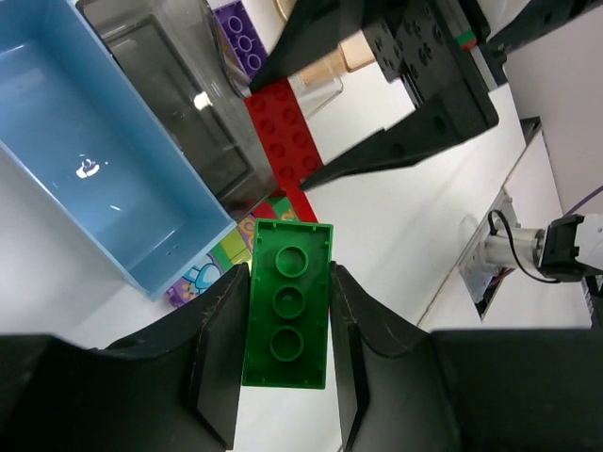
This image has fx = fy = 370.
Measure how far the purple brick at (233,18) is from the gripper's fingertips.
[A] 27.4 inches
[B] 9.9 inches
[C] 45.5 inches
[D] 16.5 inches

B

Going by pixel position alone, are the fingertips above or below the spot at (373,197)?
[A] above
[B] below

B

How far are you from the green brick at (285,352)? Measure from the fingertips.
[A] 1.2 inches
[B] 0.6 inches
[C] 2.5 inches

A

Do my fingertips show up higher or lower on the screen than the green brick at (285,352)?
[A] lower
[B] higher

B

